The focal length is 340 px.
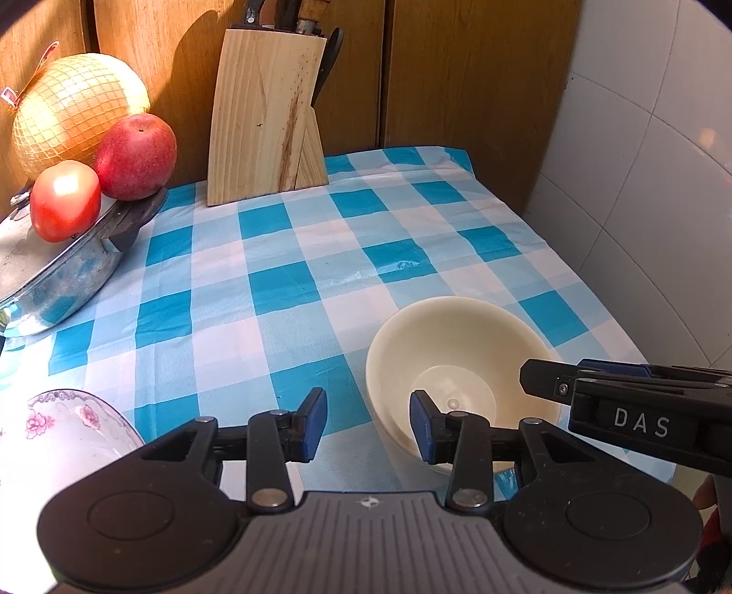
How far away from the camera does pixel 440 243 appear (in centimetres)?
34.4

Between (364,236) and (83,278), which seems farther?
(364,236)

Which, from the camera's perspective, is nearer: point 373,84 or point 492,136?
point 373,84

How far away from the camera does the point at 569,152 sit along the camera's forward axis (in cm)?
53.3

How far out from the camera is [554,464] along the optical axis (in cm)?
6.6

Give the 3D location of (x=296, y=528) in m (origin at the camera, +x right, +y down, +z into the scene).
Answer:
(-0.013, 0.037, 0.050)

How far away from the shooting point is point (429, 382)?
22.0 centimetres

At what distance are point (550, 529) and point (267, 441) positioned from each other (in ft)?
0.225

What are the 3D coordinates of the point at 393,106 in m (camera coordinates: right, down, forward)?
(0.036, -0.308, 0.431)

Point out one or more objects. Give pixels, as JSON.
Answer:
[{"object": "floral plate", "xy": [60, 439]}]

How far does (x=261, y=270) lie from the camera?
1.000 feet

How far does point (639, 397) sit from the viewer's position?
0.079 m

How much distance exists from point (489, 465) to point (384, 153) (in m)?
0.492

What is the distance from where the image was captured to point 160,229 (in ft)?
1.137

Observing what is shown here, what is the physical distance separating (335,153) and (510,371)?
16.08 inches

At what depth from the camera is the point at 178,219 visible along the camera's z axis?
0.359m

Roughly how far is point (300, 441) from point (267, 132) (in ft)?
1.167

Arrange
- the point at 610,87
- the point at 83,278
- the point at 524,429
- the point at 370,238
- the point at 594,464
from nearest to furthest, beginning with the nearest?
the point at 594,464 → the point at 524,429 → the point at 83,278 → the point at 370,238 → the point at 610,87
